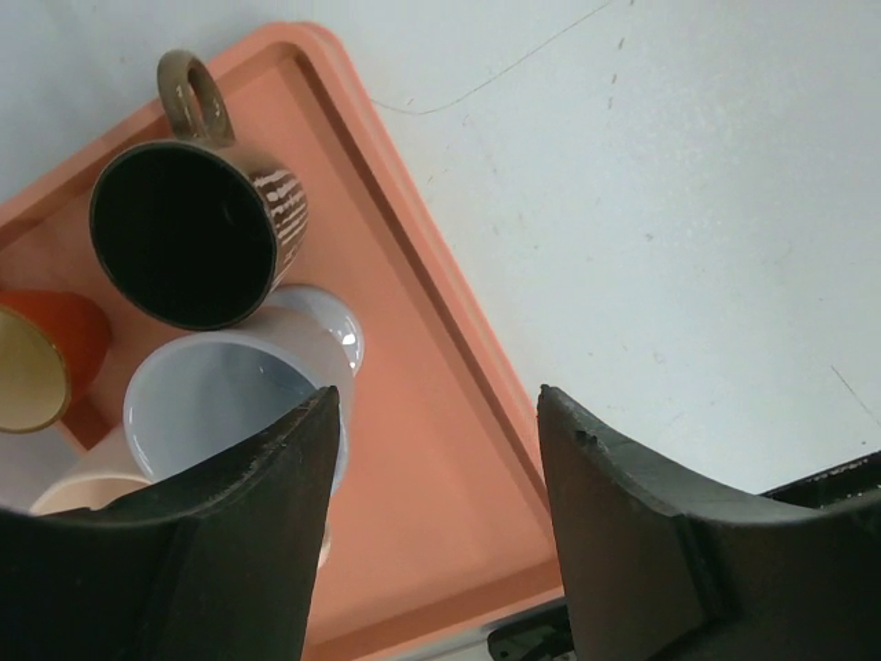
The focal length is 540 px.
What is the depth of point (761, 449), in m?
0.338
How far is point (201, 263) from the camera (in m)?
0.228
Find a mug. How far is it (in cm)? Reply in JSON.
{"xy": [52, 331], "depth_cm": 23.5}
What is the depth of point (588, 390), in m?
0.322
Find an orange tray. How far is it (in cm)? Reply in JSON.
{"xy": [442, 550], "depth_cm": 34.3}
